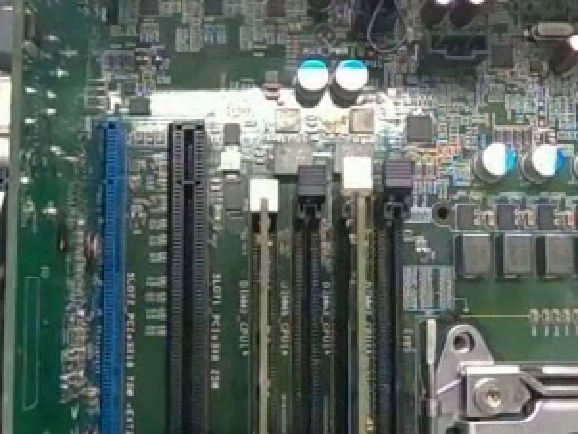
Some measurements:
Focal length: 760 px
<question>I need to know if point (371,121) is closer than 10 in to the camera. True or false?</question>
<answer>True.</answer>
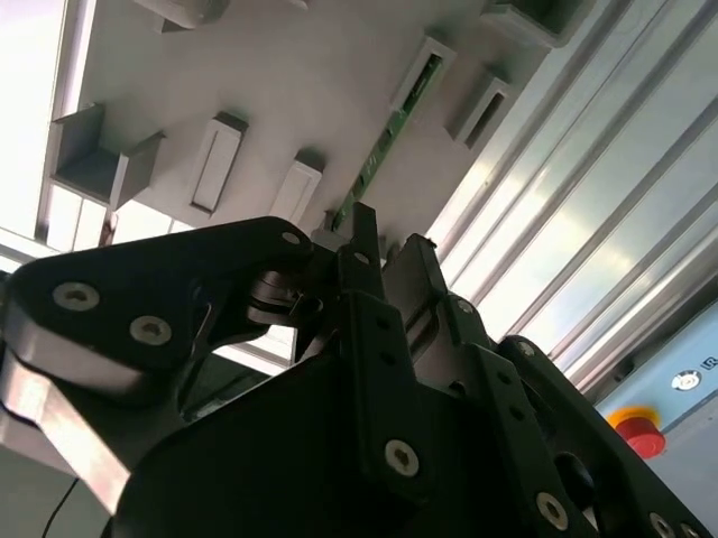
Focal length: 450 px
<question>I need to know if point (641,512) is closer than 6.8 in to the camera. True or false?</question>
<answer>True.</answer>
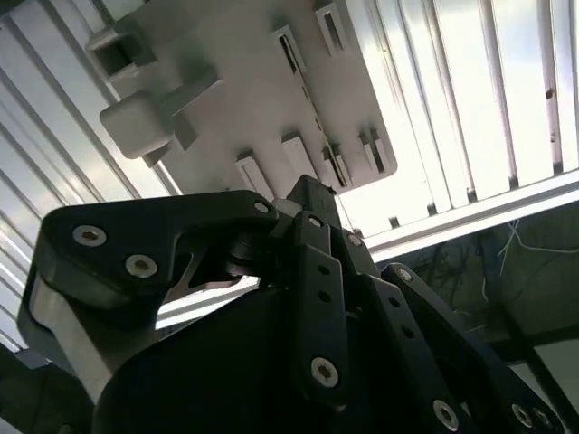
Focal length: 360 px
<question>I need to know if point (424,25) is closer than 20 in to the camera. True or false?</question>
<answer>True.</answer>
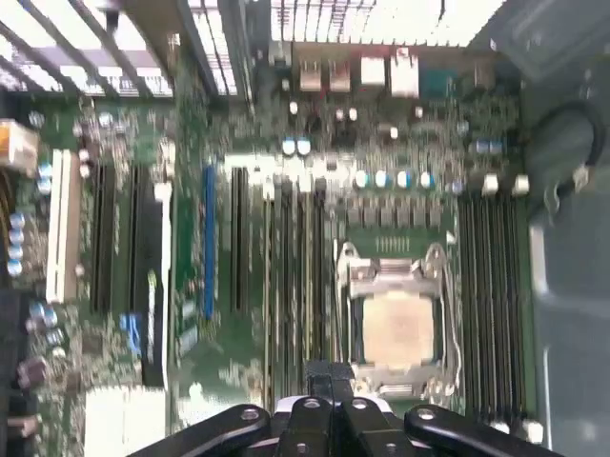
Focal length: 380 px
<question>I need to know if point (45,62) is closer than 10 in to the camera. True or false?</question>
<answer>True.</answer>
